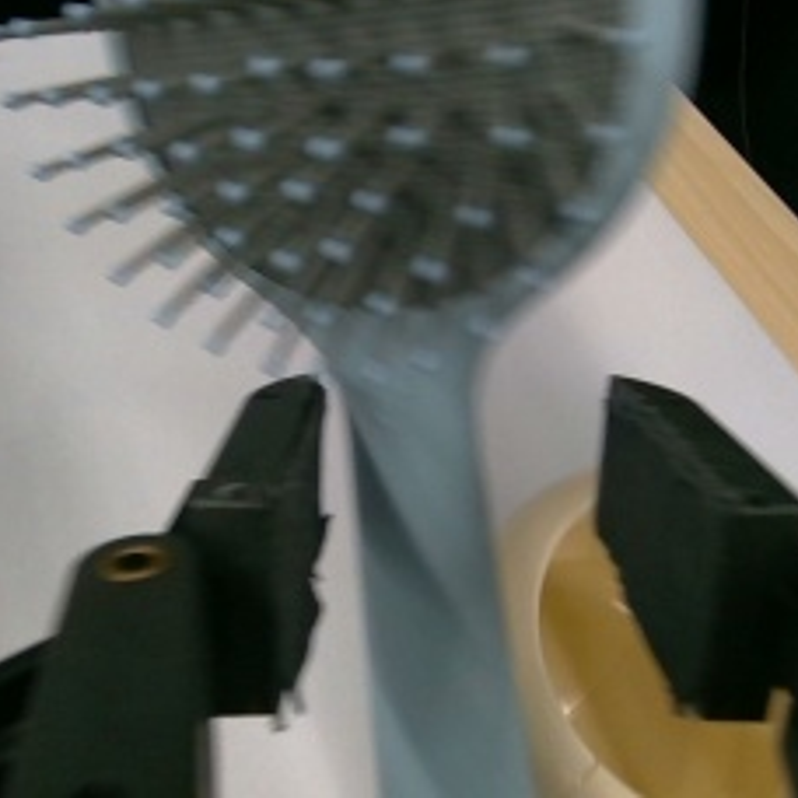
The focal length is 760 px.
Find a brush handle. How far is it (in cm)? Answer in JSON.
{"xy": [446, 712], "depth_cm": 9.0}
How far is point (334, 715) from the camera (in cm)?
25.2
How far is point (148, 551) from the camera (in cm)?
6.6
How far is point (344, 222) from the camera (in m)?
0.093
